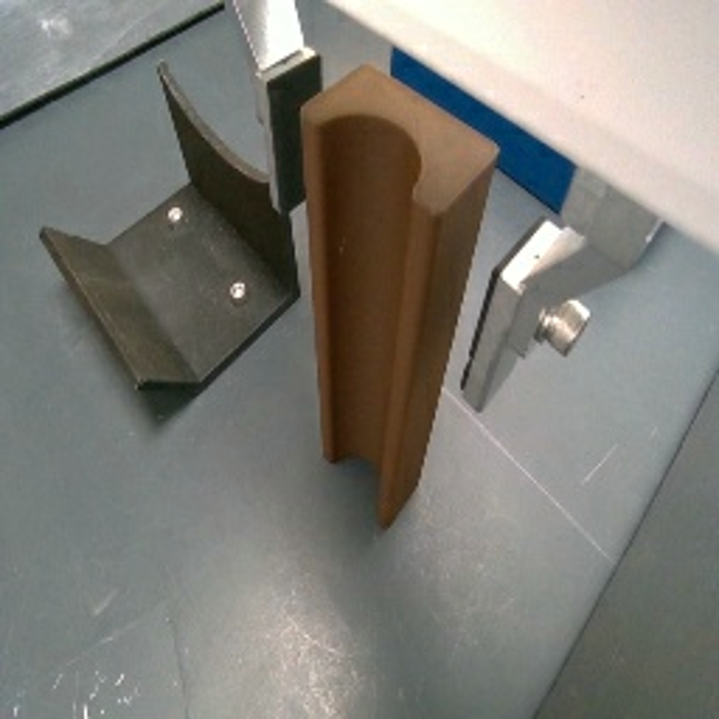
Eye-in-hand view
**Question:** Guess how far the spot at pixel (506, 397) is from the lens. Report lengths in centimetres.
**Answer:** 25.5

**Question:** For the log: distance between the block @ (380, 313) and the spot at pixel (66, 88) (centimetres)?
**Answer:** 39.7

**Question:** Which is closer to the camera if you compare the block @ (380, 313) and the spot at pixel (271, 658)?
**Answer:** block @ (380, 313)

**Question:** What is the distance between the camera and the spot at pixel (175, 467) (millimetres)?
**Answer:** 240

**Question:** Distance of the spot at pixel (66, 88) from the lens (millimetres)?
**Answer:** 394

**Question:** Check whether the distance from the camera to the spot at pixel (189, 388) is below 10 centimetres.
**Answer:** No.

